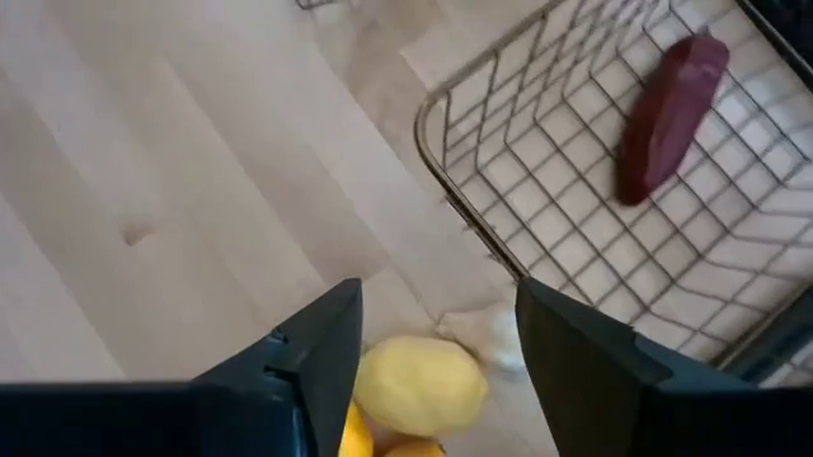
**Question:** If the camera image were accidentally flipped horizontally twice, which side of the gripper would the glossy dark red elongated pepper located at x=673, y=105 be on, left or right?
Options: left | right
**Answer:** right

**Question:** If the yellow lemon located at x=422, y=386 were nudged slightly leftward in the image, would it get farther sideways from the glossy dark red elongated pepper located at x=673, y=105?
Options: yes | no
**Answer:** yes

